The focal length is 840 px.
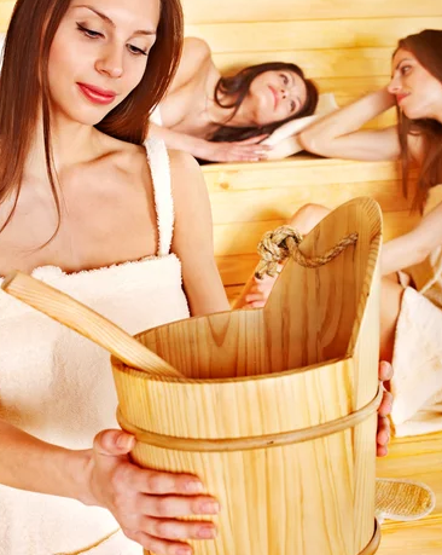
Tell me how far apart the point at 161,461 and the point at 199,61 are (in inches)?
88.5

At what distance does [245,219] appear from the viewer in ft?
8.92

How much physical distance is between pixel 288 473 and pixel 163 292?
21.4 inches

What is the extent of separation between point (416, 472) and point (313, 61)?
1468 millimetres

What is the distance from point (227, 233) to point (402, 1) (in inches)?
40.1

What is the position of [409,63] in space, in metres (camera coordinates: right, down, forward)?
(0.63, -0.71, 2.76)

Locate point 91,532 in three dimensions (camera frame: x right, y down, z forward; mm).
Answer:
(-172, 337, 1125)

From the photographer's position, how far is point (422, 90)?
2705mm

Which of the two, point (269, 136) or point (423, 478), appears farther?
point (269, 136)

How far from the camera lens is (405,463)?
209 centimetres

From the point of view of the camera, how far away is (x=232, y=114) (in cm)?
278

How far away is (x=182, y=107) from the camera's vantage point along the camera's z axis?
2736 millimetres

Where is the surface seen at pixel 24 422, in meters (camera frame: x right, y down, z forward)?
(-0.26, 0.19, 1.12)

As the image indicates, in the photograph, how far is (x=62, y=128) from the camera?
3.76ft

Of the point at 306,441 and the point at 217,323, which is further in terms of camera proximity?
the point at 217,323

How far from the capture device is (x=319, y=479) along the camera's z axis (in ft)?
2.16

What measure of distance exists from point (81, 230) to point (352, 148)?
1.78 m

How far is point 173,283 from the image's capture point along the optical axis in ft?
3.86

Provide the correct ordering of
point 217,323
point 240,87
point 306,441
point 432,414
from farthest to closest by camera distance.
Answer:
1. point 240,87
2. point 432,414
3. point 217,323
4. point 306,441

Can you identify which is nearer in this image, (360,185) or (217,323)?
(217,323)

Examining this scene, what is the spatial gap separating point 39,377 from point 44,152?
301 millimetres

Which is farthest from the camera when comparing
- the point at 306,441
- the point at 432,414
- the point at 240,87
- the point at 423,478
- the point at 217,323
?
the point at 240,87

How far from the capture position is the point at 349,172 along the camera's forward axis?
279cm
